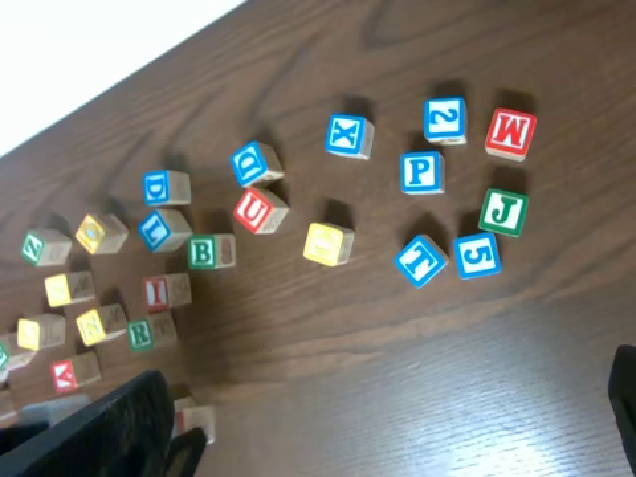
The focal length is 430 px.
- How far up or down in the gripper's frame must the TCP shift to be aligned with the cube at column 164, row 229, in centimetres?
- Move 9.0 centimetres down.
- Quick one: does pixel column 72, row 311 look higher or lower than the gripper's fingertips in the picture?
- In the picture, pixel column 72, row 311 appears higher than the gripper's fingertips.
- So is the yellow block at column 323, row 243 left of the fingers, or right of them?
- Should be left.
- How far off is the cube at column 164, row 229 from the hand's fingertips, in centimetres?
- Looks like 36.7 centimetres.
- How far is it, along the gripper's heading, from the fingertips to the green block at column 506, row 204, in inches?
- 8.8 inches forward.
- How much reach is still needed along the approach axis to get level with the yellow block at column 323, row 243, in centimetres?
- 24.8 centimetres.
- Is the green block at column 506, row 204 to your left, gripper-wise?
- no
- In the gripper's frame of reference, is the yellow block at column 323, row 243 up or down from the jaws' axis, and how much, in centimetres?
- It's 8.1 centimetres down in the gripper's frame.
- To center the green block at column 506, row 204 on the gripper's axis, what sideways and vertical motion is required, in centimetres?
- You'd move 9.3 centimetres right and 3.8 centimetres down.
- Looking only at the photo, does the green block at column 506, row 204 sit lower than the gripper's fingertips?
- No.
